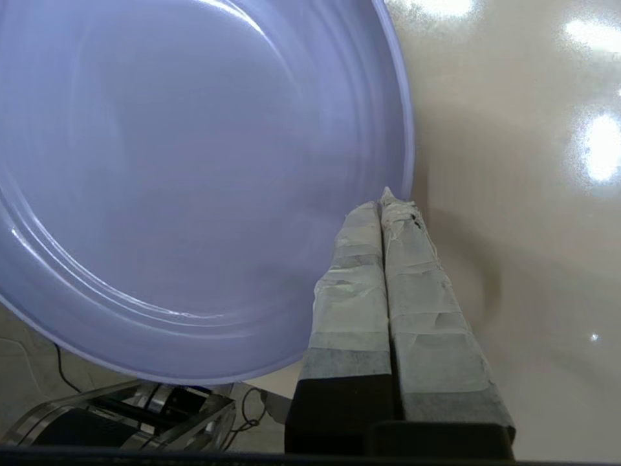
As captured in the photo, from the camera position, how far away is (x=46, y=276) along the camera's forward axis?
0.22m

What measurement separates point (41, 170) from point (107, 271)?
0.190ft

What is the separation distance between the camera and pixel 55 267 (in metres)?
0.23

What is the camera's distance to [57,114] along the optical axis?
0.20 metres

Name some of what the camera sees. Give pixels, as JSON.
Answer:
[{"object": "plate", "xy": [156, 161]}]

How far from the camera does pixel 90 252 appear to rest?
22.5 cm

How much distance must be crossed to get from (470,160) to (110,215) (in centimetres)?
17.4

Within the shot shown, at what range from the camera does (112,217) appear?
218 millimetres

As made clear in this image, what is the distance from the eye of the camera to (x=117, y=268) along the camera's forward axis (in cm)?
22.3

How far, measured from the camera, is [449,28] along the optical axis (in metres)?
0.15

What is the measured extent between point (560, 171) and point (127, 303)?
0.21 metres

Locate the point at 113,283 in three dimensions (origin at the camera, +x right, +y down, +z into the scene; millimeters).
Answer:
(-102, 26, 225)

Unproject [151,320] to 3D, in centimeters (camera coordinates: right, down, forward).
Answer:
(-8.1, 4.5, 22.1)

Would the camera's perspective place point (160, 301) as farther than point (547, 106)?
Yes

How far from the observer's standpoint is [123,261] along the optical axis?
22.2 cm
